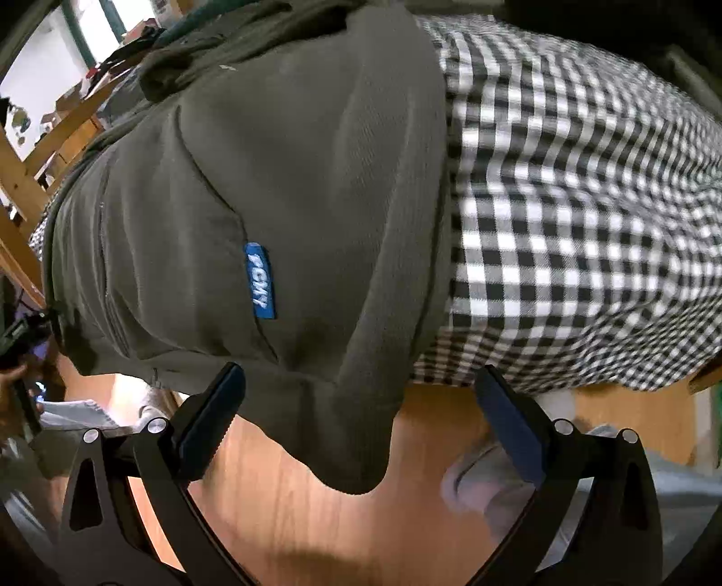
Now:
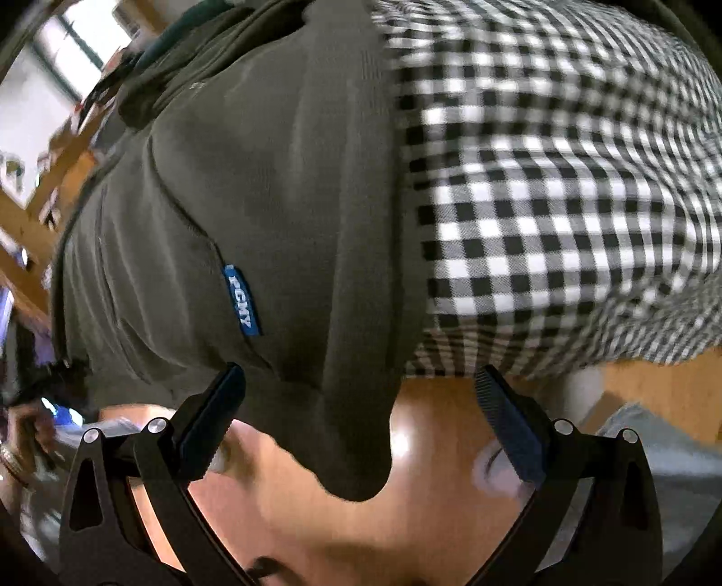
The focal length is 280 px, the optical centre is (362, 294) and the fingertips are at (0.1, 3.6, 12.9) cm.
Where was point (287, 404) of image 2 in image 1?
[291, 398]
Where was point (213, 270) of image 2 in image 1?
[234, 247]
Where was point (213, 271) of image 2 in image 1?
[233, 248]
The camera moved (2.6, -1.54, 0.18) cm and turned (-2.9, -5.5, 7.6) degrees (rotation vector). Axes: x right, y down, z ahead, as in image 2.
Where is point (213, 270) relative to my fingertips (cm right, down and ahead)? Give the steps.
In image 1: (234, 247)
Lens distortion: too large to triangulate
Depth by eye ≈ 14.4 cm
Right of the camera ≈ -8.6 cm
Down from the camera ≈ -1.4 cm
From the fingertips = (right, down, depth) - fingertips = (-8.6, -1.4, 14.4) - (0.1, 3.6, 12.9) = (-8.7, -5.0, 1.5) cm
Between the fingers? no
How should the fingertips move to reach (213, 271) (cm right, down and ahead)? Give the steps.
In image 1: (233, 248)
Lens distortion: too large to triangulate
Depth by eye ≈ 14.4 cm
Right of the camera ≈ -8.6 cm
Down from the camera ≈ -1.3 cm
From the fingertips = (right, down, depth) - fingertips = (-8.6, -1.3, 14.4) - (0.1, 3.6, 12.9) = (-8.7, -4.9, 1.5) cm
Between the fingers? no
